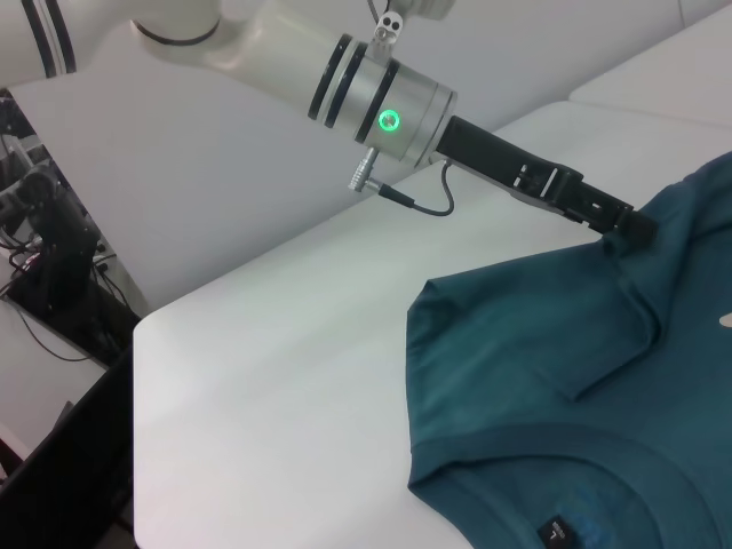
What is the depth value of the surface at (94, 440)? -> 84.8 cm.
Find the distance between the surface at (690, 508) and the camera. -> 31.8 cm.
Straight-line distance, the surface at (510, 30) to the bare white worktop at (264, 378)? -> 59.0 cm.
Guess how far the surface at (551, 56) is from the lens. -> 95.6 cm.
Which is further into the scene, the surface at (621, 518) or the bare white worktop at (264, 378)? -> The bare white worktop at (264, 378).
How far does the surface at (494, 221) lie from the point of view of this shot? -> 69.1 cm.
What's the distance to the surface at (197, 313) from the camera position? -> 80.1 cm.
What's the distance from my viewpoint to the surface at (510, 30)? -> 92.1 cm.
